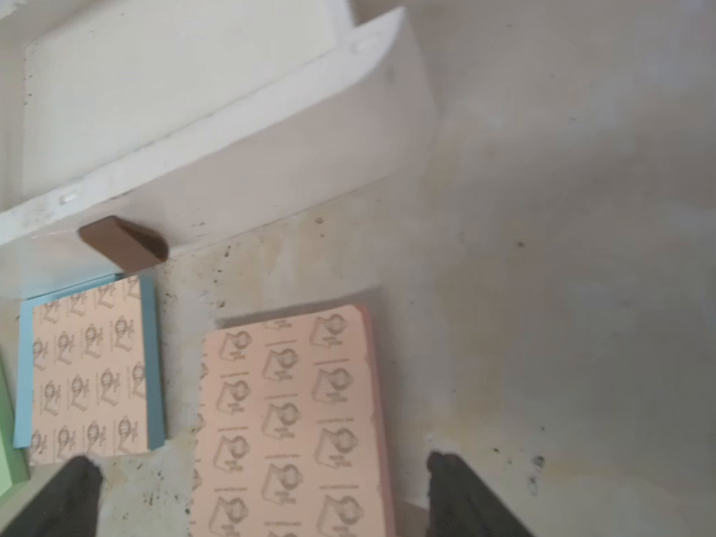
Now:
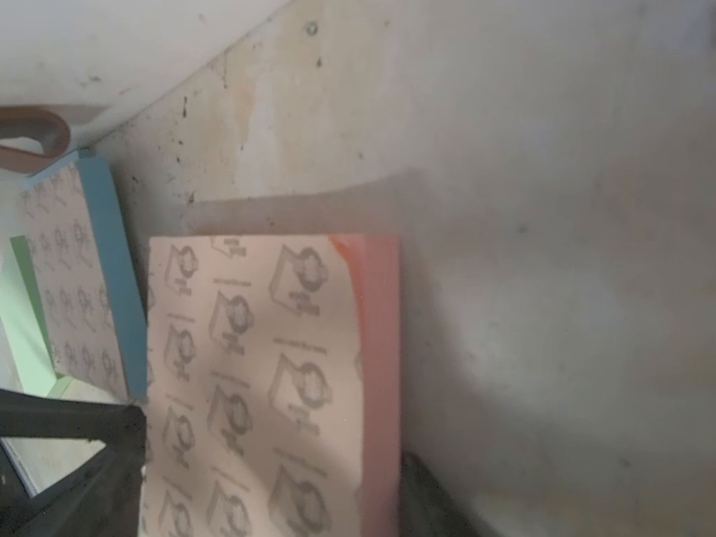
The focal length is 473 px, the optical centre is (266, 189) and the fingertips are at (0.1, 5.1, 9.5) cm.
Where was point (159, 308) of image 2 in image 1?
[212, 375]
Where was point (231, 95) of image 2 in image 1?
[265, 246]
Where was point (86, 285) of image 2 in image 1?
[116, 366]
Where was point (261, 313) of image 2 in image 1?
[304, 353]
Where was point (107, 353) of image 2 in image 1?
[127, 419]
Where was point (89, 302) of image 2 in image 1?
[116, 381]
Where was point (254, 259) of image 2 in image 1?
[297, 327]
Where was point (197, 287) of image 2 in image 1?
[251, 352]
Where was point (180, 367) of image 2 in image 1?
[235, 406]
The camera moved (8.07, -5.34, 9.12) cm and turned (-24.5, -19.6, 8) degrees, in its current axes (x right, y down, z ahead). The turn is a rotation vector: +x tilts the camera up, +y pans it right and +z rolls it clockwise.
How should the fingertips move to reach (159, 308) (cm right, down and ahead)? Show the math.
Same point in image 1: (212, 375)
Lens distortion: small
Without the rotation = (212, 375) rotated by (24.5, 19.6, -8) degrees = (388, 159)
Disparity in x = 388 - 159 = 229 px
Pixels from centre = 388 - 266 = 122 px
Depth = (focal length * move right - pixels from centre * move ahead) / disparity = (473 * 8.07 - 122 * 9.12) / 229 = (3817.11 - 1112.64) / 229 = 2704.47 / 229 = 11.8 cm
Right of the camera: about -2.7 cm
Down from the camera: about 2.8 cm
Offset = (right, down, depth) - fingertips = (-2.7, 2.8, 11.8) - (0.1, 5.1, 9.5) = (-2.8, -2.3, 2.3) cm
If I closed now, would that point be between the fingertips? no
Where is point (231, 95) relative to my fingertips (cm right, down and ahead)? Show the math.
Same point in image 1: (265, 246)
Lens distortion: small
Without the rotation = (265, 246) rotated by (24.5, 19.6, -8) degrees = (433, 21)
Disparity in x = 433 - 231 = 202 px
Pixels from centre = 433 - 266 = 167 px
Depth = (focal length * move right - pixels from centre * move ahead) / disparity = (473 * 8.07 - 167 * 9.12) / 202 = (3817.11 - 1523.04) / 202 = 2294.07 / 202 = 11.4 cm
Right of the camera: about -0.9 cm
Down from the camera: about -2.1 cm
Offset = (right, down, depth) - fingertips = (-0.9, -2.1, 11.4) - (0.1, 5.1, 9.5) = (-1.0, -7.2, 1.9) cm
If I closed now, would that point be between the fingertips? no
